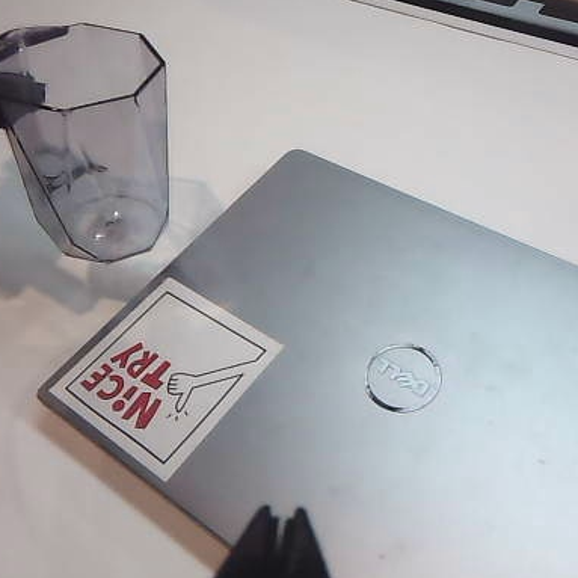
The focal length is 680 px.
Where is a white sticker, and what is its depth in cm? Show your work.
Location: (156, 384)
Edge pixels: (107, 436), (218, 308)
Apparent size = sqrt((218 - 107)^2 + (436 - 308)^2) = 169 px
Actual size ≈ 8.9 cm
Distance = focal length * actual size / apparent size = 680 * 8.9 / 169 = 35.8 cm
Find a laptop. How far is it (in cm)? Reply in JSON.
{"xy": [518, 444], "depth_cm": 32.9}
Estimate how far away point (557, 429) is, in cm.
33.2
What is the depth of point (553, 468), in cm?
32.0
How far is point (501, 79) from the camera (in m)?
0.535
